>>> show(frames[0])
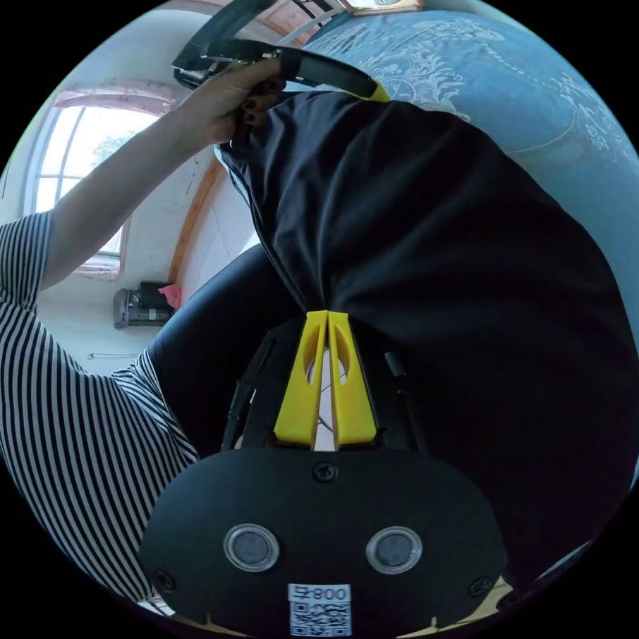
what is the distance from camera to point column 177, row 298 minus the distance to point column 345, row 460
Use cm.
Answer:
approx. 312.7 centimetres
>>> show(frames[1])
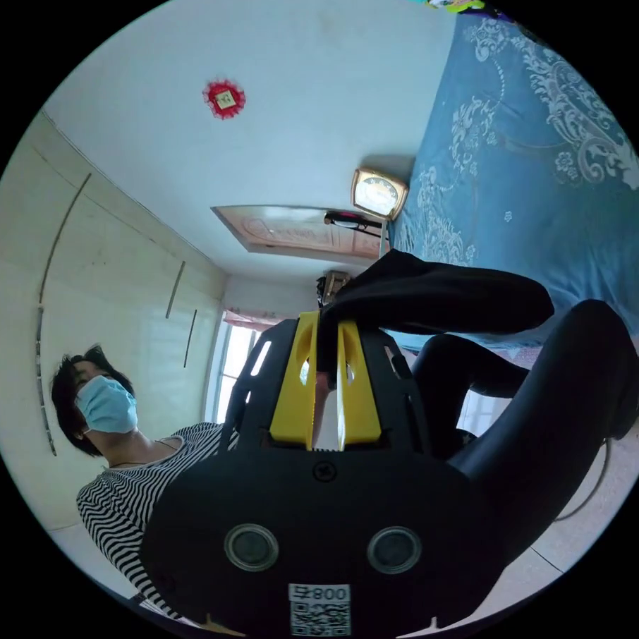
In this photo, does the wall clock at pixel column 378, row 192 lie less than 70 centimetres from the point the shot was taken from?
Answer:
no
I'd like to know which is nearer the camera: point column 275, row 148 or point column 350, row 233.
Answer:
point column 275, row 148
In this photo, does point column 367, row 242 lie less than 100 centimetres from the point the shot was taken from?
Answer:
no
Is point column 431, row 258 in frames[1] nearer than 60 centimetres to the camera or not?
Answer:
no
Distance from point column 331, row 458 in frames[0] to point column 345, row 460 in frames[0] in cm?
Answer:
approx. 0.4 centimetres
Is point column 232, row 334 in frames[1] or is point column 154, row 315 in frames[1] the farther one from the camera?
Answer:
point column 232, row 334 in frames[1]
